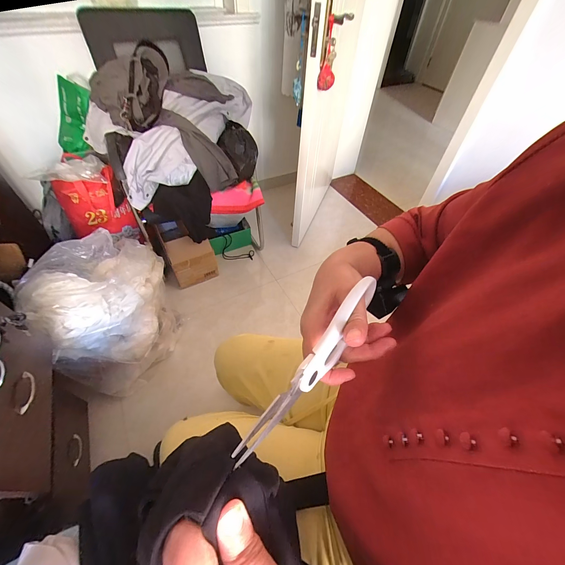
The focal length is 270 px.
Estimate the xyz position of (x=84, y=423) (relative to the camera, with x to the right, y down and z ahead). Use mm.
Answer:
(-597, 425, 803)

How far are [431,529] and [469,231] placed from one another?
242 mm

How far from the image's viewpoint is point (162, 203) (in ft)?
3.336

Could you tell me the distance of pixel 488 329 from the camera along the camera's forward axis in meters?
0.208

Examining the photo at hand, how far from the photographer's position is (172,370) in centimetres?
112.9

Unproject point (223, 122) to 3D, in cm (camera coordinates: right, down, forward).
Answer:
(-22.2, -60.7, 100.9)

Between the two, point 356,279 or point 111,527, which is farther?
point 111,527

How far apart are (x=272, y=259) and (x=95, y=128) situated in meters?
0.954

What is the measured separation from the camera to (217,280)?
1408 millimetres

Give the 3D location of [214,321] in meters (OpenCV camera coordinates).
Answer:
(-0.331, 0.187, 1.286)

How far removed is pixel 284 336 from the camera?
1.254 m

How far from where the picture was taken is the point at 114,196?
1.039 meters

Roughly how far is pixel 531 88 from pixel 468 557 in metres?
1.430

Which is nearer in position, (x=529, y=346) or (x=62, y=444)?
(x=529, y=346)

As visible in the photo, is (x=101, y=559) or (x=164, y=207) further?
(x=164, y=207)

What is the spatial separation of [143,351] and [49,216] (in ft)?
2.238

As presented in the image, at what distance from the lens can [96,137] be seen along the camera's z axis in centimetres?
101.2

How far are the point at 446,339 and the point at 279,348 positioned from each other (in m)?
0.376

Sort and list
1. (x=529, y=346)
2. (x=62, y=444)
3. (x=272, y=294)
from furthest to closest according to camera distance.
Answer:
(x=272, y=294) → (x=62, y=444) → (x=529, y=346)

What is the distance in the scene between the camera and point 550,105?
1.019m

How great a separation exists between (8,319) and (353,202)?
6.023 feet

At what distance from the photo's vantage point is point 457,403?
8.18 inches

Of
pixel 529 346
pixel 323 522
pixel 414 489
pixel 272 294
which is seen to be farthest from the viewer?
pixel 272 294
